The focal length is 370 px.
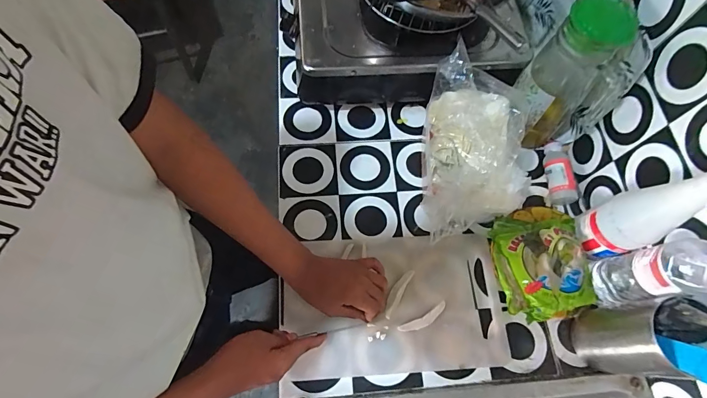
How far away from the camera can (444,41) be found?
23.58 inches

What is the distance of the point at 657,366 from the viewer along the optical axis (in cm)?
42.6

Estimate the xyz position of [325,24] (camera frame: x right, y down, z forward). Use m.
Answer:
(-0.055, -0.340, 0.725)

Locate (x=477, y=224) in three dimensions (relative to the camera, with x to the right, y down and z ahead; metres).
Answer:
(0.205, 0.042, 0.615)

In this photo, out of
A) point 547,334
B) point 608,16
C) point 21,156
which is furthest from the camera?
point 547,334

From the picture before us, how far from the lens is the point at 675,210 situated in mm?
423

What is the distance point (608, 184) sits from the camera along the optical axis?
0.590 metres

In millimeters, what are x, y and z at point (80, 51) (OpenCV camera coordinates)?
(-194, -104, 264)

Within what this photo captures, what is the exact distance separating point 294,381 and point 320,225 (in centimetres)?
22.9

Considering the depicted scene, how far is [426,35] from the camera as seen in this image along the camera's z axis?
597 mm

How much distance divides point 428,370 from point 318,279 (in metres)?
0.210

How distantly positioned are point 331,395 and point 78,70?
0.466 meters

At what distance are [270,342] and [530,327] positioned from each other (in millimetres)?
385

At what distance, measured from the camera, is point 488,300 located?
57.3cm

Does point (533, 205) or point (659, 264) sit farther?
point (533, 205)

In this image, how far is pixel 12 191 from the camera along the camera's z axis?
0.205 meters

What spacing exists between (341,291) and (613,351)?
361 mm

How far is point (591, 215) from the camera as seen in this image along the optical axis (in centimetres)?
52.3

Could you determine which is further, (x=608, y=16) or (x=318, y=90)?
(x=318, y=90)

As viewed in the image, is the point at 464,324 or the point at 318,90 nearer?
the point at 464,324

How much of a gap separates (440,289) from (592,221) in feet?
0.760

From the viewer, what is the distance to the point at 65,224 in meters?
0.239

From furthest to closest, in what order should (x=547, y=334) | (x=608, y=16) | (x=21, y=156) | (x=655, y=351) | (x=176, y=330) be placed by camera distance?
(x=547, y=334)
(x=608, y=16)
(x=655, y=351)
(x=176, y=330)
(x=21, y=156)
